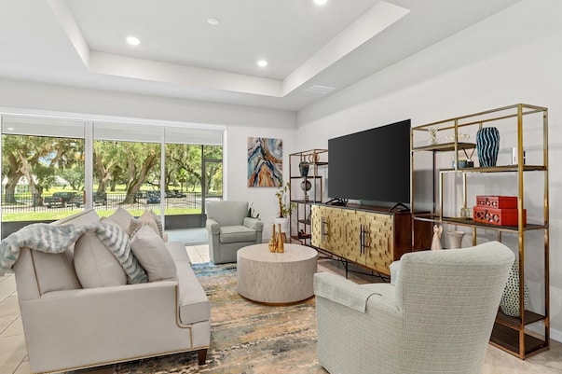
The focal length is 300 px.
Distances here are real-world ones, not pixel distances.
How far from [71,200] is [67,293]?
4054 mm

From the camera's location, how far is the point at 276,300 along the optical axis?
287cm

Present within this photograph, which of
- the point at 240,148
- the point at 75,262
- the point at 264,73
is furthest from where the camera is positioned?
the point at 240,148

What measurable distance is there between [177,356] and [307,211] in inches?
154

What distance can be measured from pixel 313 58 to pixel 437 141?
202 centimetres

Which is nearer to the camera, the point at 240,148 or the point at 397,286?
the point at 397,286

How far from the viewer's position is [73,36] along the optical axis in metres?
3.20

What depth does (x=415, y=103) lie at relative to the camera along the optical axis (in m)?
3.43

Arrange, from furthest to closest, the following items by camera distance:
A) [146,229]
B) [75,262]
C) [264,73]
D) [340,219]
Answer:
1. [264,73]
2. [340,219]
3. [146,229]
4. [75,262]

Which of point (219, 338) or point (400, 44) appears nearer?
point (219, 338)

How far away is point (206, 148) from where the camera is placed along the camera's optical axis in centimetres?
590

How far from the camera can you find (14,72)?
4.03 meters

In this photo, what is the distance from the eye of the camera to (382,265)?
323cm

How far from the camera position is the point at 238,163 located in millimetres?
5772

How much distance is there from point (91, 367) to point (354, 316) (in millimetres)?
1723

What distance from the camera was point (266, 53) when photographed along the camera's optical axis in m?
4.04

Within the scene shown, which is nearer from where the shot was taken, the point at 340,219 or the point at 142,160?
the point at 340,219

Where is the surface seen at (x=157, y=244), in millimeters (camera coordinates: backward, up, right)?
(-1996, -379, -809)

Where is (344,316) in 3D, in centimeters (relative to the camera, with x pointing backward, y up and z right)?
(-168, -72, 35)

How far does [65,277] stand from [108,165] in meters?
3.98

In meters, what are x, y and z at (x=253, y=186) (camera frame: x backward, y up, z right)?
(-5.86, 0.02, -0.54)

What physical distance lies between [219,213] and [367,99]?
287 centimetres

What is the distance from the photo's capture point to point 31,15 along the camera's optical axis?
2672 mm
